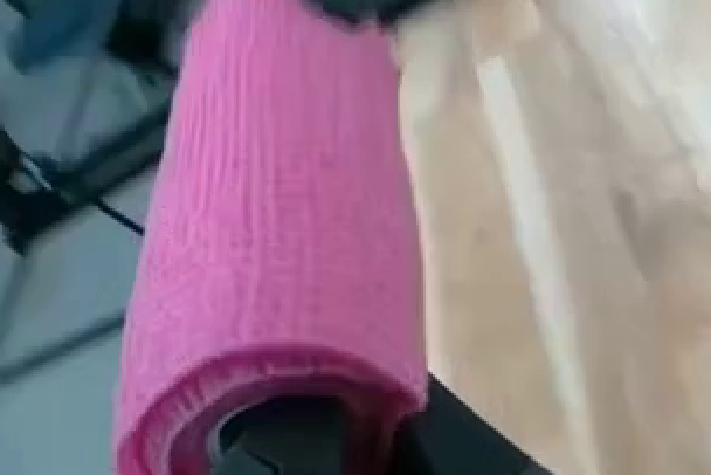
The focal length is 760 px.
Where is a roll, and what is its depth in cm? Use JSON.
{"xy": [277, 307], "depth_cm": 8.8}
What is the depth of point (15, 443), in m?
2.152
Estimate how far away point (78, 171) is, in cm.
69.0
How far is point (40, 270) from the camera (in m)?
2.702
